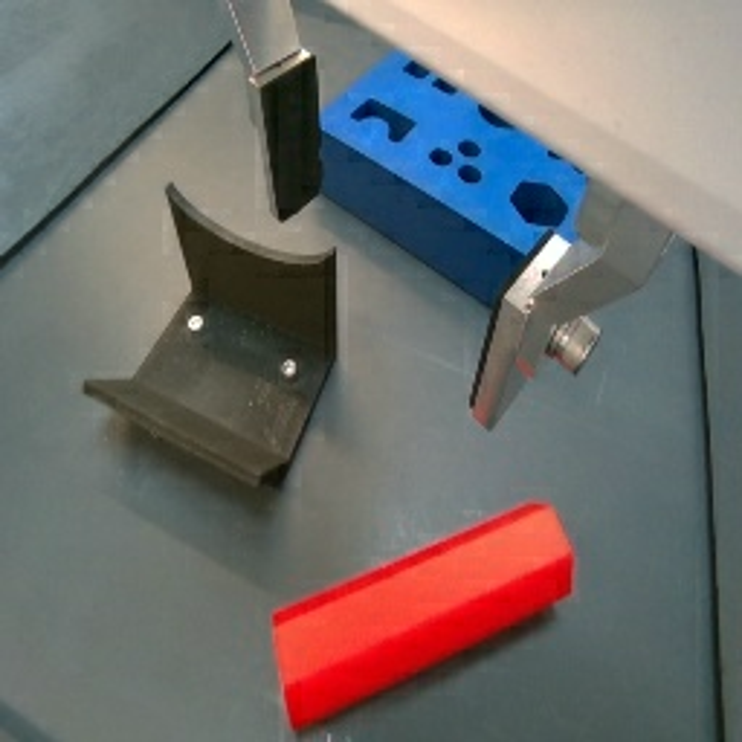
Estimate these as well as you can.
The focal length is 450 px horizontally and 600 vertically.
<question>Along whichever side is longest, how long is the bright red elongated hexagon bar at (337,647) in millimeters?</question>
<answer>147 millimetres</answer>
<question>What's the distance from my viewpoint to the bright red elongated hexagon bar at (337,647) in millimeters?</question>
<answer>204 millimetres</answer>
